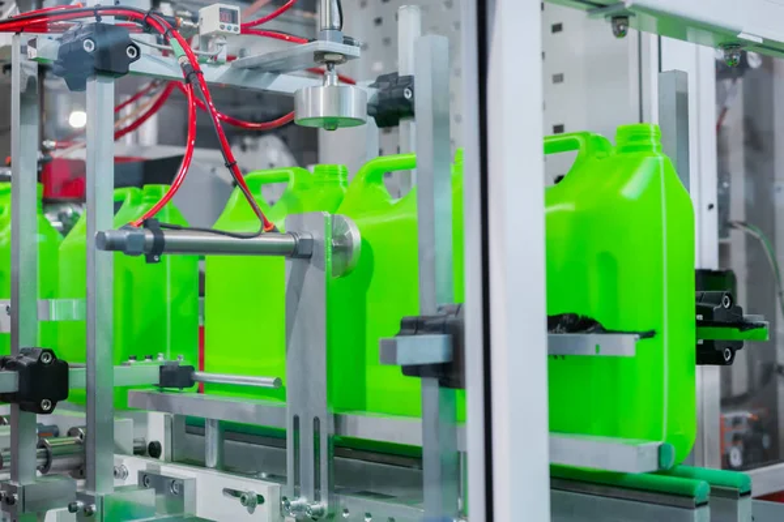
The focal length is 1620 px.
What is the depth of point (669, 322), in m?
1.38
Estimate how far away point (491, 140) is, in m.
1.29
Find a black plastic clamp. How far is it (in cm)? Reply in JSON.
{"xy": [94, 54], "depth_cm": 165.8}
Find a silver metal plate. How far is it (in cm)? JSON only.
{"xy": [294, 58], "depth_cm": 171.0}
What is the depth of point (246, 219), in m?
1.76
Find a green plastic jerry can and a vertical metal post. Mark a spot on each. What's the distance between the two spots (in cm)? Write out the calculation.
Green plastic jerry can: at (623, 289), depth ≈ 138.7 cm
Vertical metal post: at (101, 286), depth ≈ 168.7 cm
Offset in the image plane ≈ 50.1 cm
Depth offset = 168.7 − 138.7 = 30.0 cm
Total distance = √(offset in the image plane² + depth offset²) = √(50.1² + 30.0²) = 58.4 cm
